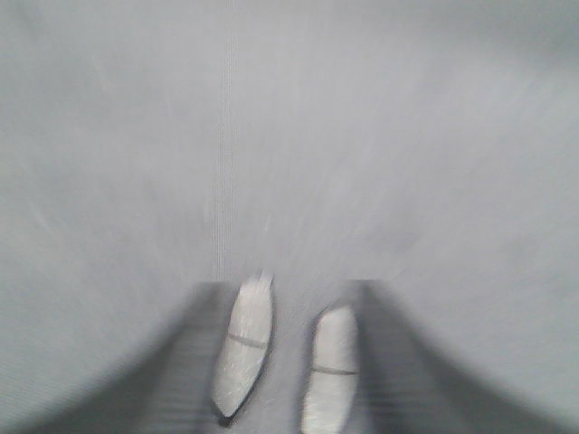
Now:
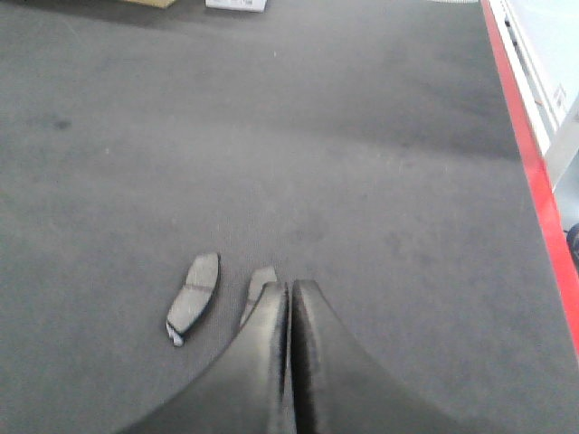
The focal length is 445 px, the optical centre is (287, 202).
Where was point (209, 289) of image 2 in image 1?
[261, 345]
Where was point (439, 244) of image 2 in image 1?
[578, 262]
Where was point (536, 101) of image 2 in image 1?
out of view
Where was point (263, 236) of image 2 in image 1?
[331, 244]
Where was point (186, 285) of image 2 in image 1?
[230, 335]
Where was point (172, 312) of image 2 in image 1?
[214, 382]
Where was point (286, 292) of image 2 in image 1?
moved
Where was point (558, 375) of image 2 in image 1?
out of view
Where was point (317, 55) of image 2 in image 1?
out of view
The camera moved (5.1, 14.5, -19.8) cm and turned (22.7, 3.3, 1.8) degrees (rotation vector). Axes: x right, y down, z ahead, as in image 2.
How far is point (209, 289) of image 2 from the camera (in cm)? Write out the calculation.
In image 1: (261, 345)
Lens distortion: small
With the camera's turn undone = (261, 345) rotated by (-22.7, -3.3, -1.8) degrees = (234, 585)
Disparity in y = 585 - 289 = 296 px
Pixels from centre = 585 - 202 = 383 px
Depth = (focal length * move down - pixels from centre * move ahead) / disparity = (445 * 14.5 - 383 * (-19.8)) / 296 = (6452.5 - (-7583.4)) / 296 = 14035.9 / 296 = 47.4 cm
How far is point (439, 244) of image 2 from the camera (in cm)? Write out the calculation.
In image 1: (578, 262)
Lens distortion: small
With the camera's turn undone = (578, 262) rotated by (-22.7, -3.3, -1.8) degrees = (585, 446)
Disparity in y = 446 - 244 = 202 px
Pixels from centre = 446 - 202 = 244 px
Depth = (focal length * move down - pixels from centre * move ahead) / disparity = (445 * 14.5 - 244 * (-19.8)) / 202 = (6452.5 - (-4831.2)) / 202 = 11283.7 / 202 = 55.9 cm
